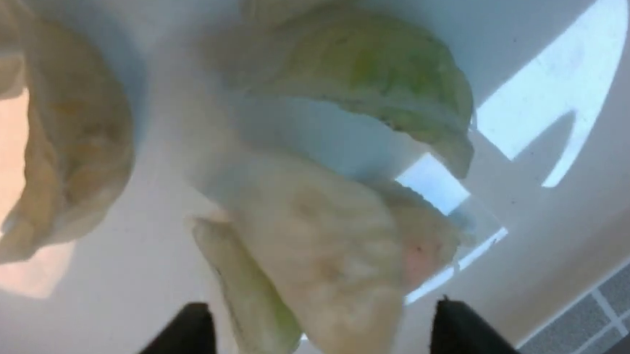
The 3D distance between the point at (40, 54) and the point at (282, 21) comes to 5cm.
Comparing how far the point at (562, 260) and the point at (116, 318) are from the camera, the nearer is the point at (116, 318).
In this image, the depth of the point at (537, 19) is roughly 16cm.
The depth at the point at (250, 143) is 15cm.
From the viewpoint of this photo, the point at (40, 54) is 13cm away.
The range from the camera to the point at (282, 21) is 14cm.
The z-distance from the camera to the point at (324, 77) is 14cm.
